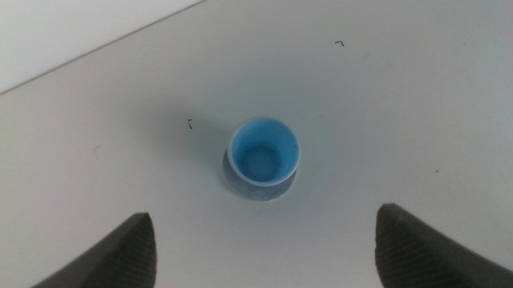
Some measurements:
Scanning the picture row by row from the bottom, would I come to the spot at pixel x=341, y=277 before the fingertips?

Yes

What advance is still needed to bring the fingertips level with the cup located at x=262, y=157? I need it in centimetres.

30.3 centimetres

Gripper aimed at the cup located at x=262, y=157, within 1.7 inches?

No

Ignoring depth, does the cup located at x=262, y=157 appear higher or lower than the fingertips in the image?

Higher

